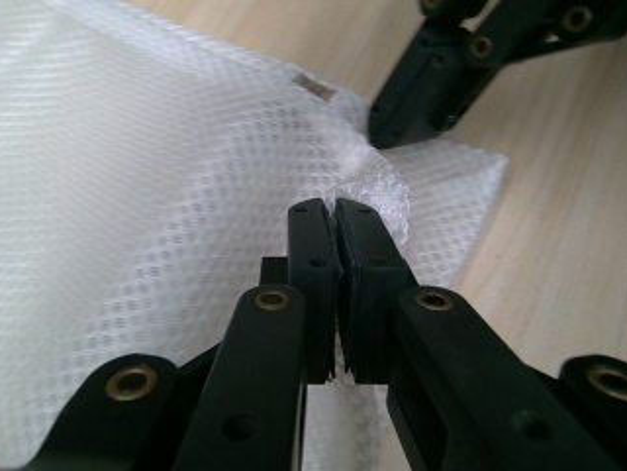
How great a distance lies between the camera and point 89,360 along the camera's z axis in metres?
0.117

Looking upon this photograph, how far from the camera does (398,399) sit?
0.249 feet

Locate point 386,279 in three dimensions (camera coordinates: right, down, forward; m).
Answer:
(0.014, 0.008, 0.081)

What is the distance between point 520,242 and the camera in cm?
15.1

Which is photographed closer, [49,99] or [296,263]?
[296,263]

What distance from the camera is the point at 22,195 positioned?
0.151 meters

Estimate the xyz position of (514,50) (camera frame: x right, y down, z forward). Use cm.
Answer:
(5.1, -4.7, 10.8)

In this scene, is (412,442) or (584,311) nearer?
(412,442)

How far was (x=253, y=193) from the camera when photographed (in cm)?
13.4

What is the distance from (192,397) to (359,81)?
0.461 feet

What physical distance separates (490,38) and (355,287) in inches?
2.98

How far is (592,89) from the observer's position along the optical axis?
0.172 meters

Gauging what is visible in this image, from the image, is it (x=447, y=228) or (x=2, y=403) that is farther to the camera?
(x=447, y=228)

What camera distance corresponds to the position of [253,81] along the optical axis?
16.3 cm

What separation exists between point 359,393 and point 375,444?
14 millimetres

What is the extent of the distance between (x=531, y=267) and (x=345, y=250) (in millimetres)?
89

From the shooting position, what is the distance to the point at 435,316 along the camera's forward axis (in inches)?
2.73
